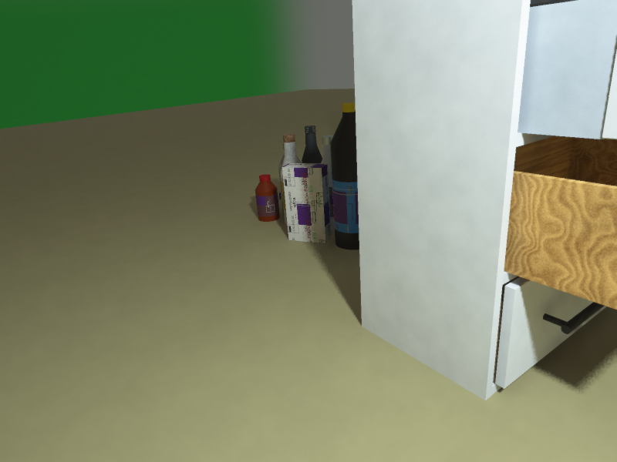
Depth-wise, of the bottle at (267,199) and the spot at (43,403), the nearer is the spot at (43,403).
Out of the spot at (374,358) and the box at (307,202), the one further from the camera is the box at (307,202).
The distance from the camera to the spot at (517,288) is 486 millimetres.
